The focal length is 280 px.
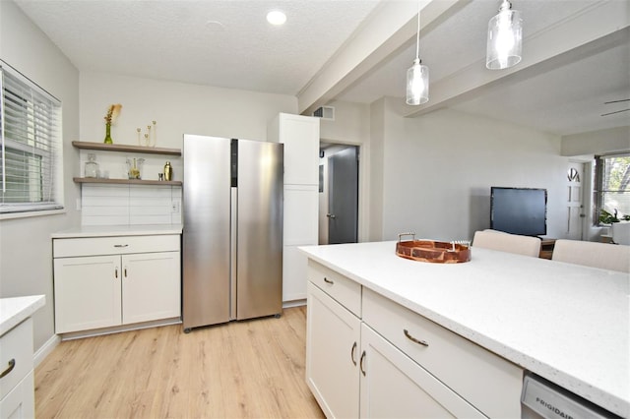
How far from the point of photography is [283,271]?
10.1 feet

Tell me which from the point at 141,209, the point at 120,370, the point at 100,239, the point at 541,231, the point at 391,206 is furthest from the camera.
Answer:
the point at 541,231

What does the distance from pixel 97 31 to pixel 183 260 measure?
195cm

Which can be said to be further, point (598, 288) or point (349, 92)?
point (349, 92)

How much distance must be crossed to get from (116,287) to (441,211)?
13.2ft

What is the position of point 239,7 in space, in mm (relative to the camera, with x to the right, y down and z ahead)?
(-517, -1390, 1927)

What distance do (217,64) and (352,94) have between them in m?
1.67

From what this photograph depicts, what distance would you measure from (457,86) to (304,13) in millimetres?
1843

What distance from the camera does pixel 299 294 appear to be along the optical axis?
3197 mm

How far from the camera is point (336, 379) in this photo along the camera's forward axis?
1.36m

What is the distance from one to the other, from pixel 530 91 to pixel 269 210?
139 inches

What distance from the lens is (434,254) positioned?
1401mm

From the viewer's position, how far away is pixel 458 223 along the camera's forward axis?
4.28m

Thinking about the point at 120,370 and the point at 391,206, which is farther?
the point at 391,206

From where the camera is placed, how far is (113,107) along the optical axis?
2865 mm

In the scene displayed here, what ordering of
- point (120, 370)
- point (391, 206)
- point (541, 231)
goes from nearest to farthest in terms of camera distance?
point (120, 370), point (391, 206), point (541, 231)

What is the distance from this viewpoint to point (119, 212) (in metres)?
2.96

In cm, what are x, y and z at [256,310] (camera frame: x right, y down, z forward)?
(-59, 102, 282)

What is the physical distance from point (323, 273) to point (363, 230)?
2.50 meters

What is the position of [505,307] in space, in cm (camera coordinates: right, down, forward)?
(55, 28, 81)

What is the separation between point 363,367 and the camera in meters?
1.15

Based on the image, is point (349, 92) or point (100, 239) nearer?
point (100, 239)

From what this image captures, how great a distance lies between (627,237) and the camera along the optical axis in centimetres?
446
